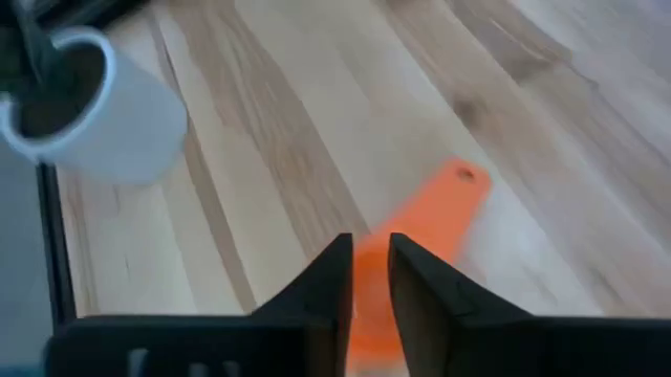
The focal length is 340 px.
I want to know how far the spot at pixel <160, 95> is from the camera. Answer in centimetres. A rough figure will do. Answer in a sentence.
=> Seen from the camera, the spot at pixel <160, 95> lies at a depth of 27 centimetres.
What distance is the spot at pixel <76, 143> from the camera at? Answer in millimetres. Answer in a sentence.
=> Along the camera's viewing axis, the spot at pixel <76, 143> is 214 millimetres out.
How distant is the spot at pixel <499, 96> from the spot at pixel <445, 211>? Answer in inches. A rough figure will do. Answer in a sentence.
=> Between the spot at pixel <445, 211> and the spot at pixel <499, 96>, the distance is 4 inches.
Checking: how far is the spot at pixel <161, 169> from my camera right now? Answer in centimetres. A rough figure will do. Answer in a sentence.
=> The spot at pixel <161, 169> appears at a camera distance of 27 centimetres.
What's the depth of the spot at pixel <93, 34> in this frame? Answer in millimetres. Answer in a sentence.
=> The spot at pixel <93, 34> is at a depth of 223 millimetres.
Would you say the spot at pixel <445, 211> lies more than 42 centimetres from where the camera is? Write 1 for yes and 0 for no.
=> 0
